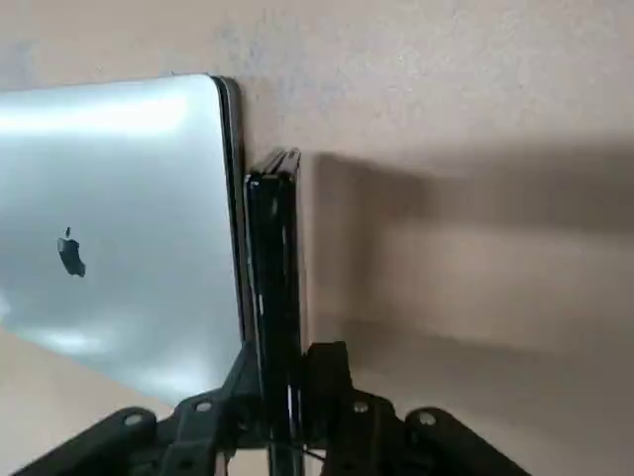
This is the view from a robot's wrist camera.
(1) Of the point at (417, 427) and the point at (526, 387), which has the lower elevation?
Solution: the point at (526, 387)
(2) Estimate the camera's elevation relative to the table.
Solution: 0.155 meters
